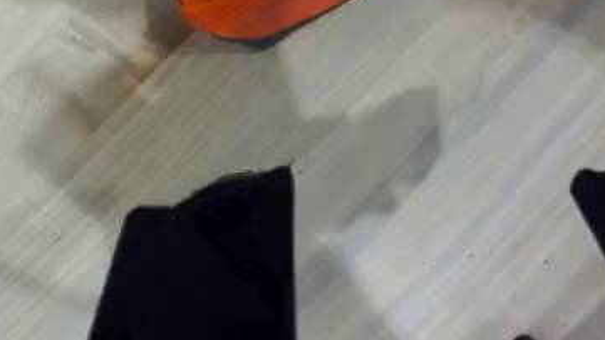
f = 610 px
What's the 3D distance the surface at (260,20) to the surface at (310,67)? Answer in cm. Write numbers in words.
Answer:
seven centimetres
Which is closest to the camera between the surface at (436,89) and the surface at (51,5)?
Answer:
the surface at (51,5)
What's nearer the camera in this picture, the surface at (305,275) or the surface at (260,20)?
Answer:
the surface at (260,20)
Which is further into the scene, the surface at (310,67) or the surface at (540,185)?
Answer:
the surface at (540,185)
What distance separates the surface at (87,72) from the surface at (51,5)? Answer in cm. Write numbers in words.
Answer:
four centimetres
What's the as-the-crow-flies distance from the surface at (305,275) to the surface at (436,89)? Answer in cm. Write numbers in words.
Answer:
thirteen centimetres
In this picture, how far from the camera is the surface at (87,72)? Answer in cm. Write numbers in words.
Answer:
thirty centimetres
